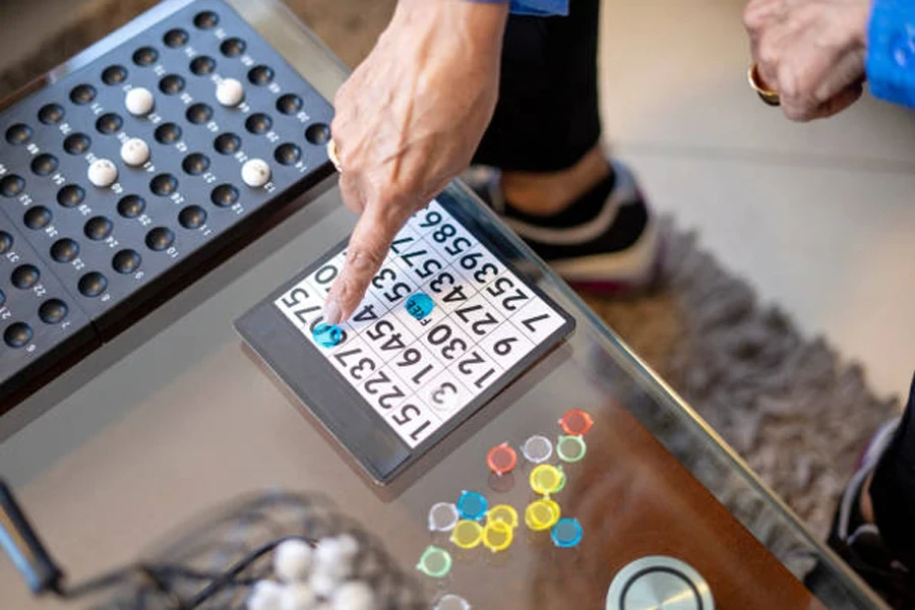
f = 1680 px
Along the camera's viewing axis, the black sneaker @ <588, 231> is 142.4 cm out.
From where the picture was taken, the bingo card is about 98.0 cm away.
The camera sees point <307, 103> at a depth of 104.0 cm.
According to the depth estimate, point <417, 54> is 94.7 cm from the camera.
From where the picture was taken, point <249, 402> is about 99.8 cm away.
